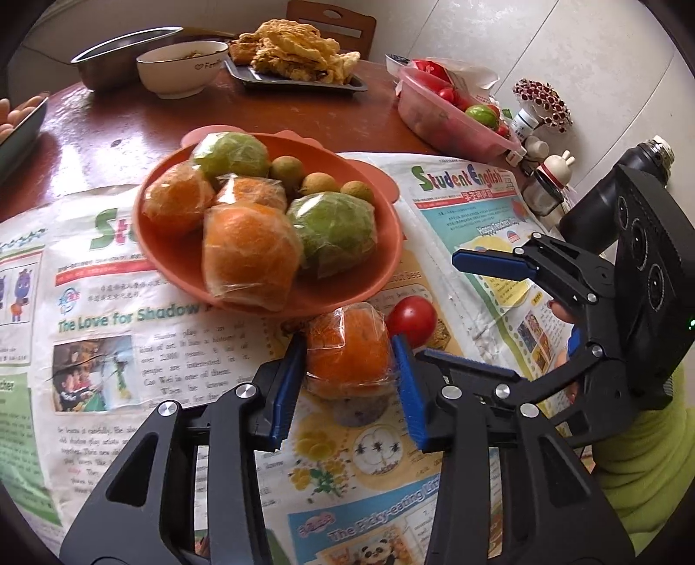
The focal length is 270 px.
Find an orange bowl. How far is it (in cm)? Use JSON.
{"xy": [177, 257], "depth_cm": 11.3}
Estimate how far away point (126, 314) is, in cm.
10.1
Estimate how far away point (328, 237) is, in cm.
12.3
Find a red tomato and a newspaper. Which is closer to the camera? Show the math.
Red tomato: at (413, 316), depth ≈ 13.5 cm
Newspaper: at (353, 462), depth ≈ 10.7 cm
Compare the depths: 10.7 < 13.5
Closer to the camera: newspaper
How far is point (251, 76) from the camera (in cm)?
28.7
